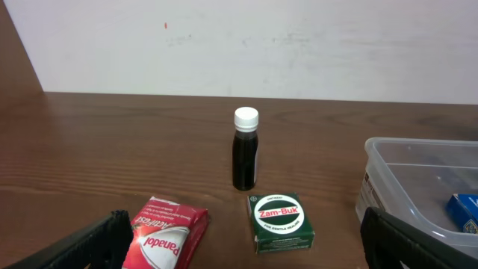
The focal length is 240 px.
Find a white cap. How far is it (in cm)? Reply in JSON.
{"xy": [246, 115], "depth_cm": 29.0}
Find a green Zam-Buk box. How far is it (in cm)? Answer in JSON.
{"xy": [284, 232], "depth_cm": 25.7}
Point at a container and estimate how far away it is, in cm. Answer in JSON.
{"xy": [420, 170], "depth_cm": 28.4}
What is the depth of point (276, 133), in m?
0.477
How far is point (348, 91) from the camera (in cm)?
59.3
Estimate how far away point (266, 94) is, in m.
0.613
